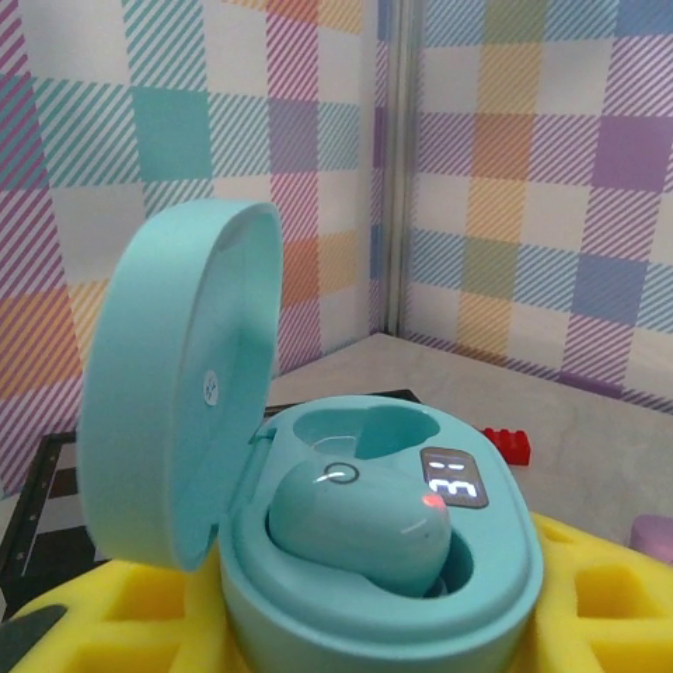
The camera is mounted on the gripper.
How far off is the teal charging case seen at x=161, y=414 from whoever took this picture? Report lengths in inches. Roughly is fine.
2 inches
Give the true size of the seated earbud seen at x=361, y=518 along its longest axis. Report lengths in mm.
20 millimetres
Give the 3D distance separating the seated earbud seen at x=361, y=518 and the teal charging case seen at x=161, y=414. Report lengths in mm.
24 millimetres
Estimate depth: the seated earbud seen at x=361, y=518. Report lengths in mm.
60 millimetres
